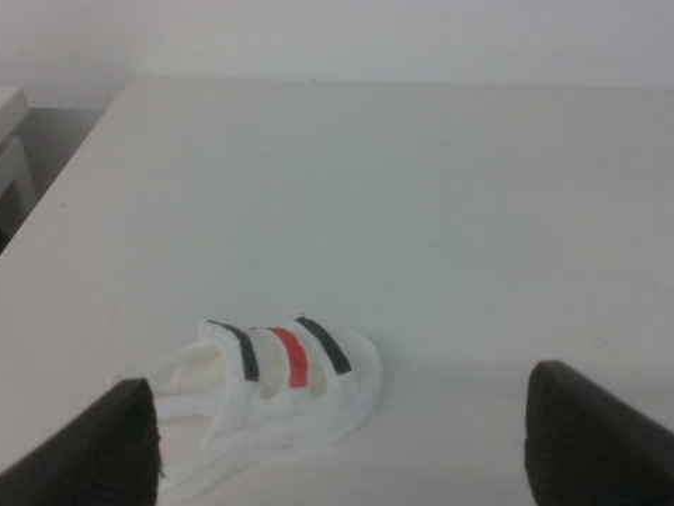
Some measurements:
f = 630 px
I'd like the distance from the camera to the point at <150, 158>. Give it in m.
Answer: 0.487
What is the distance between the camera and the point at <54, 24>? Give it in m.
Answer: 0.608
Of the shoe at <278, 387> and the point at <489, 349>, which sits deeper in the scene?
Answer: point at <489, 349>
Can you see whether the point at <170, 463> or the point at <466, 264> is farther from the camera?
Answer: point at <466, 264>
